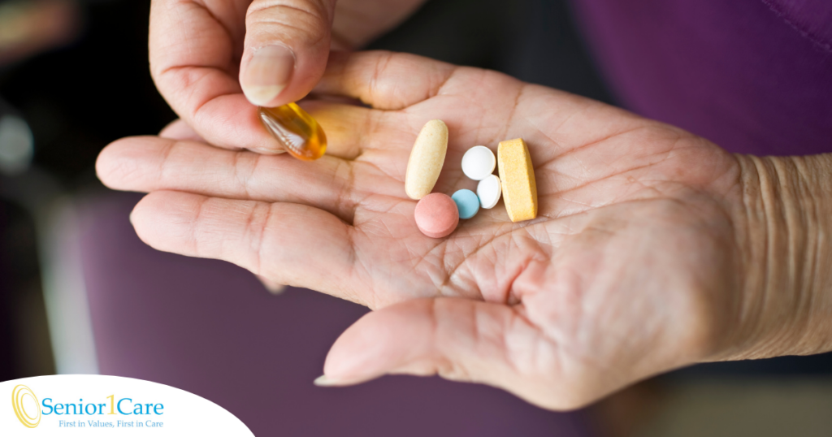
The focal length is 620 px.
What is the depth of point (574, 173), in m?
0.153
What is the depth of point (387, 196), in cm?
15.8
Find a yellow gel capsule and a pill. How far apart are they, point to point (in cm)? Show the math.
Yellow gel capsule: pixel (295, 131), depth ≈ 15.1 cm
Pill: pixel (517, 179), depth ≈ 14.7 cm
Offset across the image ≈ 5.5 cm
Depth offset = 15.1 - 14.7 = 0.4 cm
Total distance = √(offset across the image² + depth offset²) = √(5.5² + 0.4²) = 5.5 cm
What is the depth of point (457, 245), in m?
0.146
